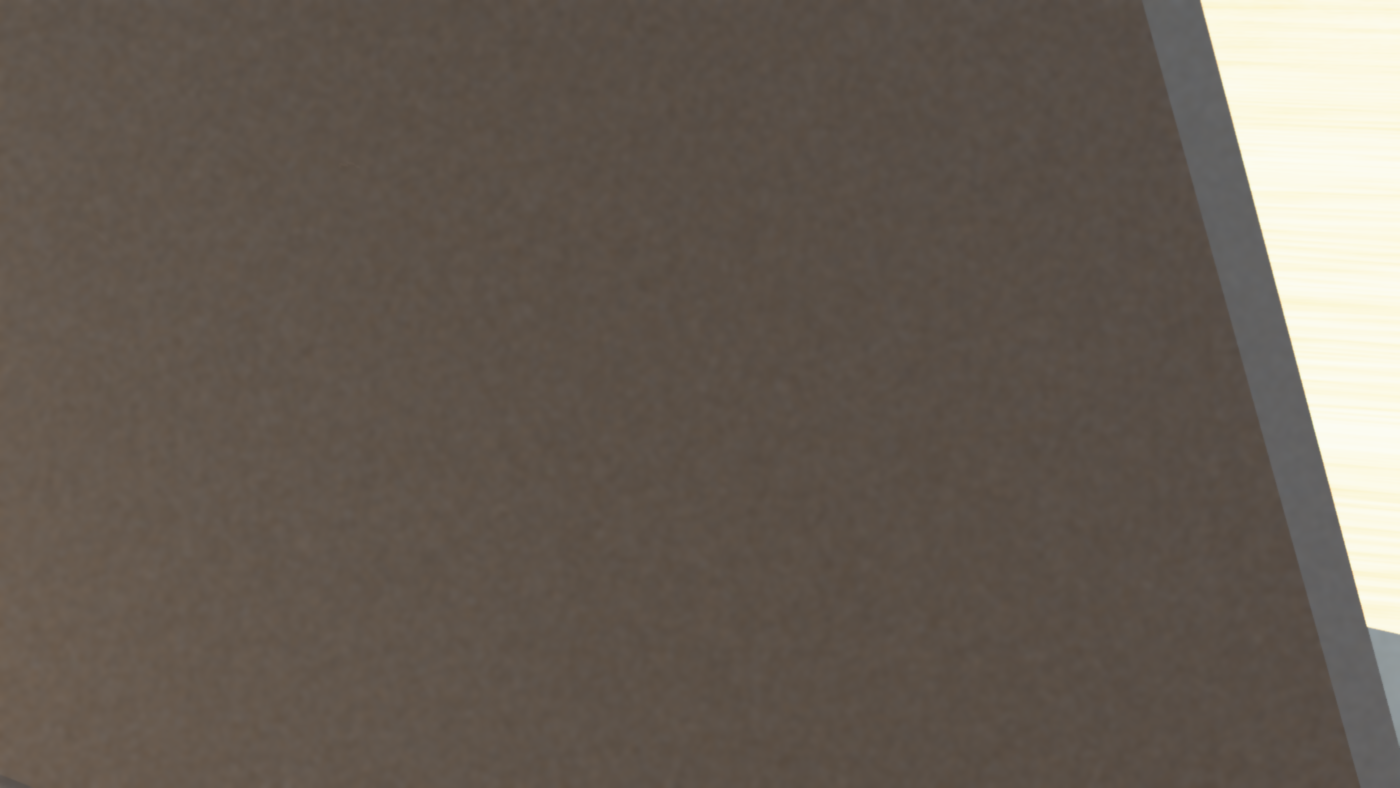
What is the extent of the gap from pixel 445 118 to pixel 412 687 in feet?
0.406

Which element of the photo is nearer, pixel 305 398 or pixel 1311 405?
pixel 305 398

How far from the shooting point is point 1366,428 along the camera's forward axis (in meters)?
0.832

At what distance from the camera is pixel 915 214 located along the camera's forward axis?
0.304 m

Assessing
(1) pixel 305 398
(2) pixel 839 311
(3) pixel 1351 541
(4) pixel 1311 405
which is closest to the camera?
(2) pixel 839 311

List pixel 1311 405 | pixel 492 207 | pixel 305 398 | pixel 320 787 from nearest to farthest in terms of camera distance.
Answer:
1. pixel 492 207
2. pixel 305 398
3. pixel 320 787
4. pixel 1311 405

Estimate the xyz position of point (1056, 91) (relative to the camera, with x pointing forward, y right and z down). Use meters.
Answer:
(0.281, 0.033, -0.028)

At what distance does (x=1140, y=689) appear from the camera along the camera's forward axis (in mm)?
331

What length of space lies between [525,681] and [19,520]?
0.387 feet

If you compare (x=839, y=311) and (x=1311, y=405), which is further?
(x=1311, y=405)

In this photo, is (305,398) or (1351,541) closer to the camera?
(305,398)

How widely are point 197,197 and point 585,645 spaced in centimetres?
7.8

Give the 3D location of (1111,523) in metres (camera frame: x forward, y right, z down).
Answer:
(0.316, 0.043, 0.014)

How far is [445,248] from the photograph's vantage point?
14.32 inches

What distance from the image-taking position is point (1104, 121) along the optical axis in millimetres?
279

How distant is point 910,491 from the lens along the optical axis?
335 millimetres

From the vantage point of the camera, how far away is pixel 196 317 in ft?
1.360

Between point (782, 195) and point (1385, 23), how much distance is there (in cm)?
141.4

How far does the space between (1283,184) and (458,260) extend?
34.48 inches

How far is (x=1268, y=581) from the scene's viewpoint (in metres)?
0.306

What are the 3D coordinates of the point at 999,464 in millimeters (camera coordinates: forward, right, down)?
(322, 32, 7)

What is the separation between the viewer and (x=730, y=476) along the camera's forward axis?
0.356 metres

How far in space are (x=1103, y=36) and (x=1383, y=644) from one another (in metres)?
0.372
